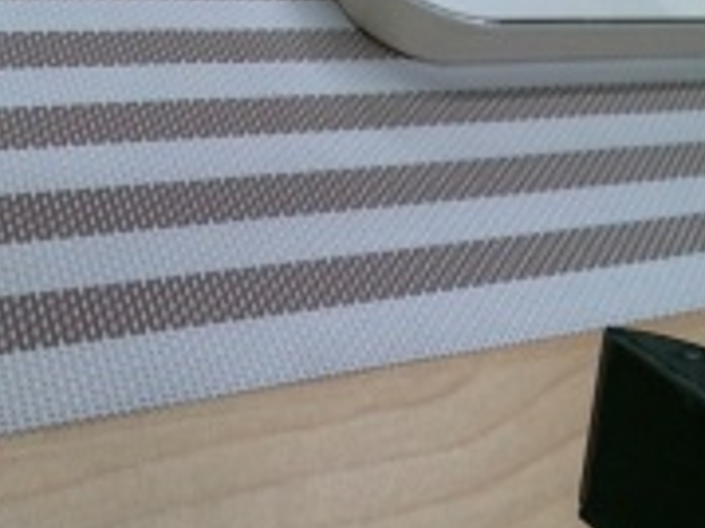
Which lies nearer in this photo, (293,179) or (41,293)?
(41,293)

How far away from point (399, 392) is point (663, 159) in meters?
0.116

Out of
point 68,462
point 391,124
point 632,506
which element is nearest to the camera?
point 632,506

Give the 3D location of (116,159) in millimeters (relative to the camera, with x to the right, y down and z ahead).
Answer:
(-48, -21, 170)

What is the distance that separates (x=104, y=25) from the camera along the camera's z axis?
19.2cm

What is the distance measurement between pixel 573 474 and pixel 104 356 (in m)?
0.091

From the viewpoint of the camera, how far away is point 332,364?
16.1 cm

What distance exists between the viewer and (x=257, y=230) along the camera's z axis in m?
0.173

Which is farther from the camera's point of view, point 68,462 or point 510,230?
point 510,230

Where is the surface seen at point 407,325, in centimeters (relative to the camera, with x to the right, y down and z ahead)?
(1.0, 1.2, 17.3)

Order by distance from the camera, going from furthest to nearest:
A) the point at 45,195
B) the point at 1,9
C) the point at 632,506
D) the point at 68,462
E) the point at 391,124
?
the point at 391,124 > the point at 1,9 > the point at 45,195 > the point at 68,462 > the point at 632,506

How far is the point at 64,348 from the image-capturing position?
5.56 inches

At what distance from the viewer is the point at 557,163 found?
0.222 m

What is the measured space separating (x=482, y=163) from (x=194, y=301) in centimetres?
8.6

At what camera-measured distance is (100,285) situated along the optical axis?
151 mm

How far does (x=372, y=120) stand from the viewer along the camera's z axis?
20.7 centimetres

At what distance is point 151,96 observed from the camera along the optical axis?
0.184 metres

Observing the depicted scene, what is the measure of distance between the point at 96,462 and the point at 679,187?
0.551 ft

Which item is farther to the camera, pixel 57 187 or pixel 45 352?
pixel 57 187

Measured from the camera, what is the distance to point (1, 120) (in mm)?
165

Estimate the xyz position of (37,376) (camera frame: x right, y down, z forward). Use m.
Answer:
(-0.053, 0.019, 0.136)

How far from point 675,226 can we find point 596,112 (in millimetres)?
38

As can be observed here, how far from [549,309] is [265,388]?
70 millimetres
